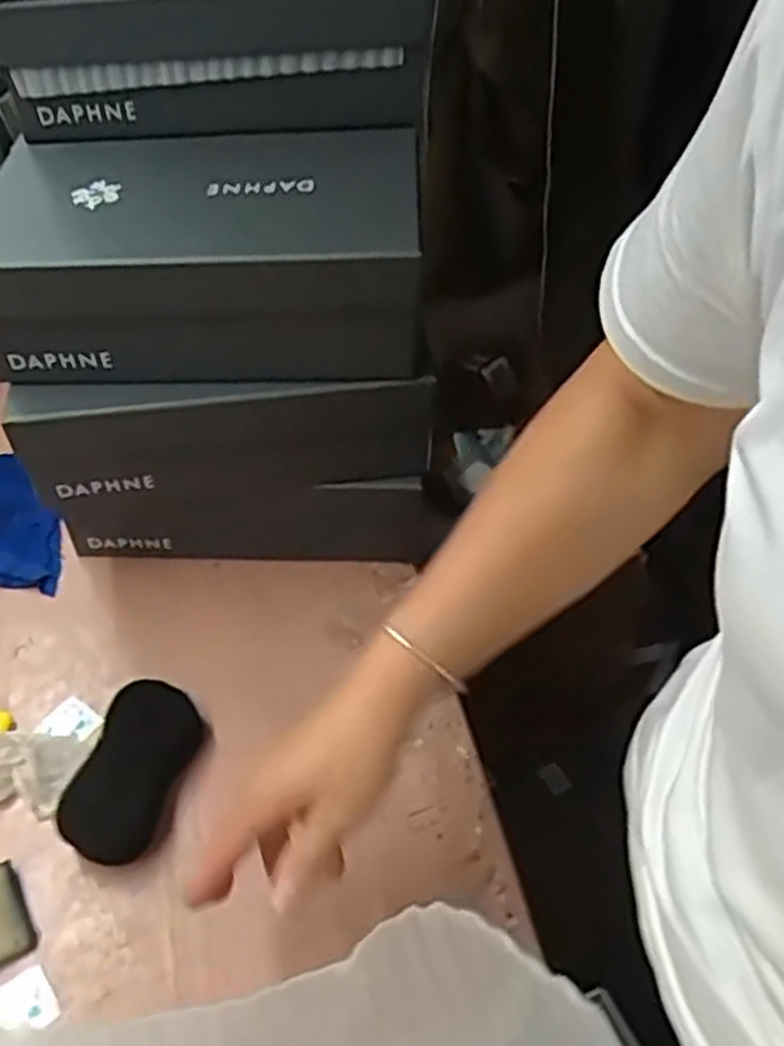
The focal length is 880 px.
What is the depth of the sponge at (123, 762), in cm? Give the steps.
Opposite edges: (181, 689), (88, 861)
Real span ≈ 13.6 cm
Span in pixels = sqrt((181 - 88)^2 + (861 - 689)^2) = 196 px
Depth = focal length * real span / span in pixels = 880 * 13.6 / 196 = 61.1 cm
